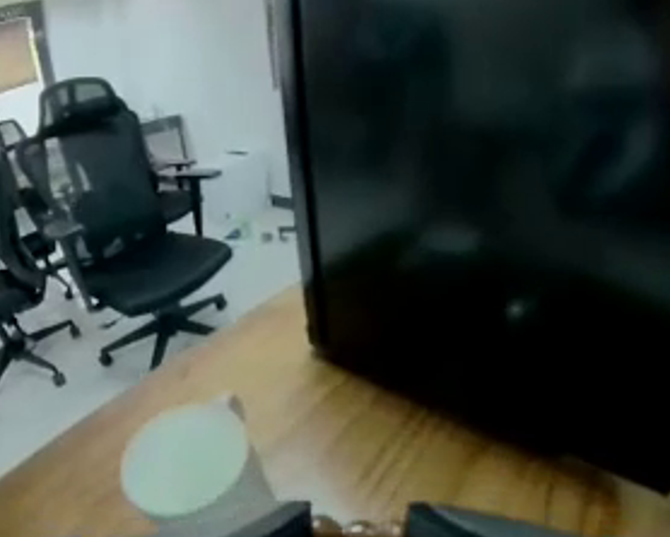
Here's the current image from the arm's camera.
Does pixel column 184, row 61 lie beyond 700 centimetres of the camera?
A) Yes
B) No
B) No

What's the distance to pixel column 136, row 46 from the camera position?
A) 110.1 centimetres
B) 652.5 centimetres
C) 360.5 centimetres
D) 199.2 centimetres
C) 360.5 centimetres

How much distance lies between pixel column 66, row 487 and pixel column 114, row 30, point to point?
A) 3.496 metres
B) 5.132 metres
B) 5.132 metres

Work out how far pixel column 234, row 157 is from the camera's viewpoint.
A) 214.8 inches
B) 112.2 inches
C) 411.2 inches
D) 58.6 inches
B) 112.2 inches

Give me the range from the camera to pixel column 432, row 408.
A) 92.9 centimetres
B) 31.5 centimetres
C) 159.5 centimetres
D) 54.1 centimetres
B) 31.5 centimetres

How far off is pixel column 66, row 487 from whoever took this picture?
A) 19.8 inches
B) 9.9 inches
B) 9.9 inches

